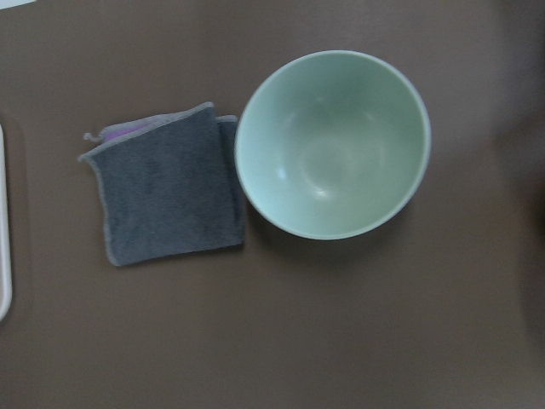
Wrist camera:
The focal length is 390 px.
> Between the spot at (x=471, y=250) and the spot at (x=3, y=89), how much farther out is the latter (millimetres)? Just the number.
93
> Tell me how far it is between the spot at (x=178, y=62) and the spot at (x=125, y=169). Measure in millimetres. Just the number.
109
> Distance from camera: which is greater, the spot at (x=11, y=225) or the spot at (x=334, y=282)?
spot at (x=11, y=225)
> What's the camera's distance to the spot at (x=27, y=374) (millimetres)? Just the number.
366
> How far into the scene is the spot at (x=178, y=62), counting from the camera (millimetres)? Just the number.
363
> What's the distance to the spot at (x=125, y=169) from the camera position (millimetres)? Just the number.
361
